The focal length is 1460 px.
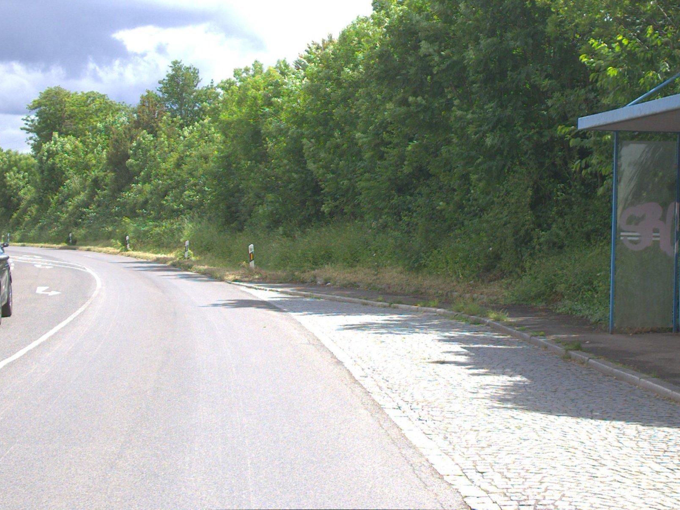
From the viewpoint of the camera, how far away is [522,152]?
28.9 m

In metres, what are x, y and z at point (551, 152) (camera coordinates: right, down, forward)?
(4.23, -2.03, 29.23)

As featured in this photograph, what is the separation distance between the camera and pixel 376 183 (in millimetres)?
39328

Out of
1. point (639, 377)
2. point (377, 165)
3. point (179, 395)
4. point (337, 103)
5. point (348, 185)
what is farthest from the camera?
point (337, 103)

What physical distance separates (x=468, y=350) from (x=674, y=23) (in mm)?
9055

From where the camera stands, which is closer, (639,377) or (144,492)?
(144,492)

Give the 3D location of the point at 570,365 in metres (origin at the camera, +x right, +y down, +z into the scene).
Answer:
(2.61, 1.24, 16.50)

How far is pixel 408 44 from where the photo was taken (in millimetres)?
30137

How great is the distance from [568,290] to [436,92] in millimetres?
6393

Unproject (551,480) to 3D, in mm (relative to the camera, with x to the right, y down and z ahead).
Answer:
(1306, 1385, 9006)

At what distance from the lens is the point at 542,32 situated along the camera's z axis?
27787 mm

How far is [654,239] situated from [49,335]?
8.63m

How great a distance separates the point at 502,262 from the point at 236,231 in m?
31.0

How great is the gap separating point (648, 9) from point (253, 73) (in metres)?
43.4

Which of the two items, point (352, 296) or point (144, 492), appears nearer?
point (144, 492)

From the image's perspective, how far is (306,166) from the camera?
4812 centimetres

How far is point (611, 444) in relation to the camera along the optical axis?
414 inches

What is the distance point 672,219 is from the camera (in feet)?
63.4

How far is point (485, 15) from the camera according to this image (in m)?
29.4

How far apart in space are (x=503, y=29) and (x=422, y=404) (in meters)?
17.3

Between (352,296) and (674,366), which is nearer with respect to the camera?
(674,366)

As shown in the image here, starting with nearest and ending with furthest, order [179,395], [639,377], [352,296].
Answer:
[179,395] → [639,377] → [352,296]

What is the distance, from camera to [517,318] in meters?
22.4
